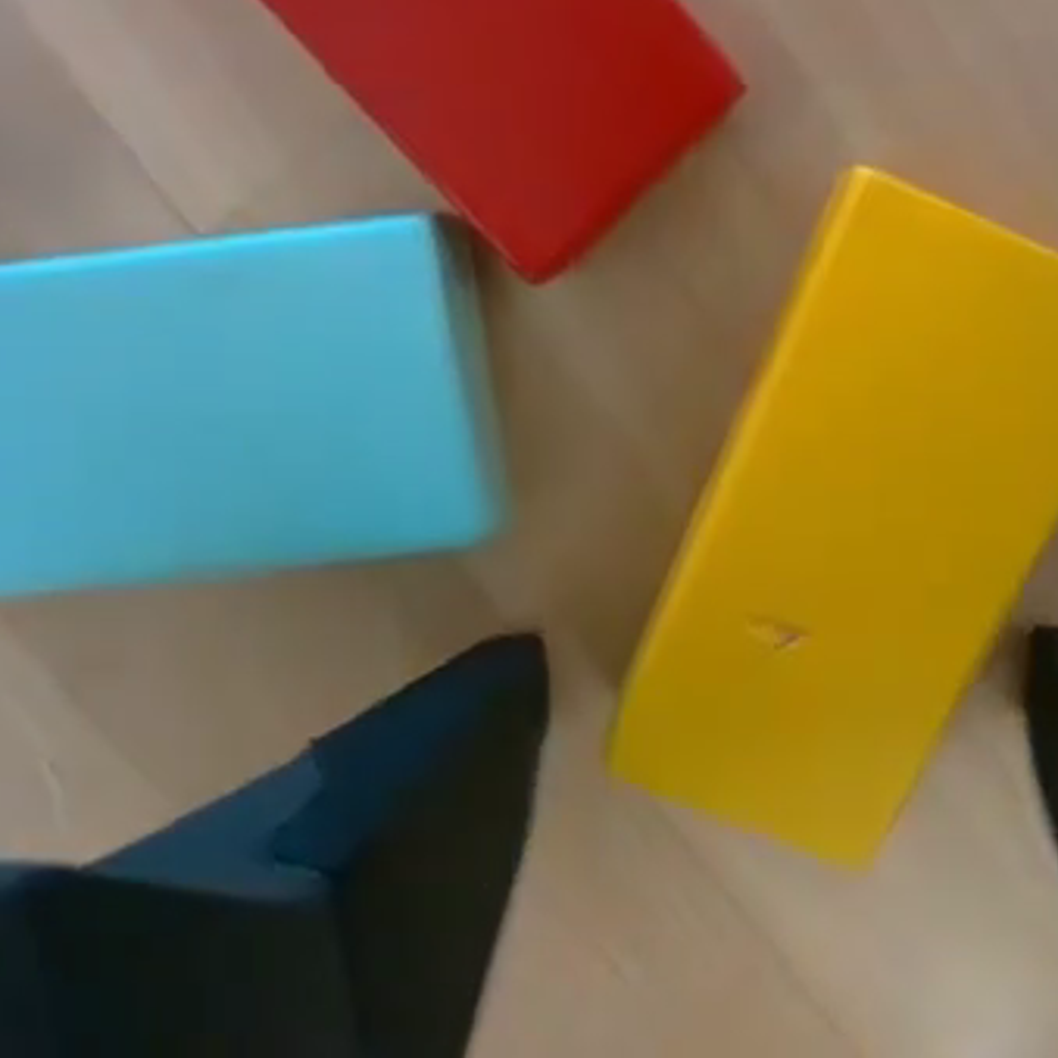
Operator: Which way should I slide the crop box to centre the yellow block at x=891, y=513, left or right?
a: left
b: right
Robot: b
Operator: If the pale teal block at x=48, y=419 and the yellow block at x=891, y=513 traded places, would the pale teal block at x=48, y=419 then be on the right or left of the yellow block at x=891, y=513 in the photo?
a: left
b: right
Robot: b
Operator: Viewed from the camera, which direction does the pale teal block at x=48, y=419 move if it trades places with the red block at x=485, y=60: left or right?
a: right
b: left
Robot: a
